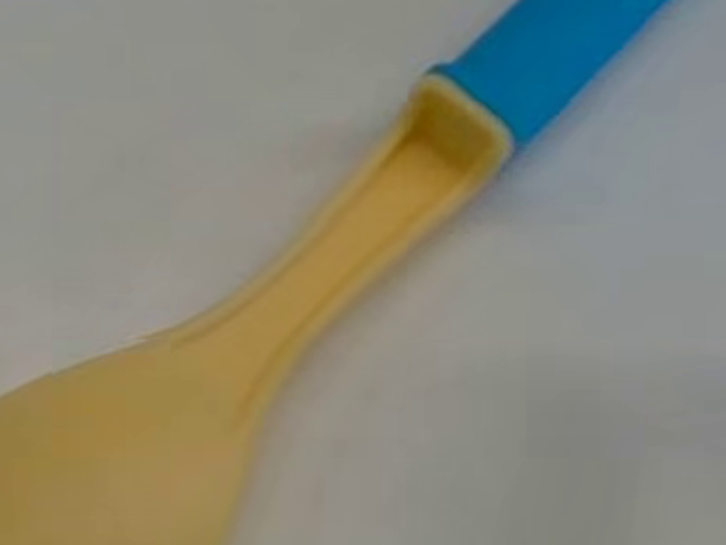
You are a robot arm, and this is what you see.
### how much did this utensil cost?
i can't tell the price from the photo.

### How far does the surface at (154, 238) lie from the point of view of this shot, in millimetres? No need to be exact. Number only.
196

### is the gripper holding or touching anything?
no gripper is visible here

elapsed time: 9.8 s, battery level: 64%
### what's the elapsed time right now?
the elapsed time is 9.8 s.

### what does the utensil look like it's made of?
it looks like it's made of plastic.

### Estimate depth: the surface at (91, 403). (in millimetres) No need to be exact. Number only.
180

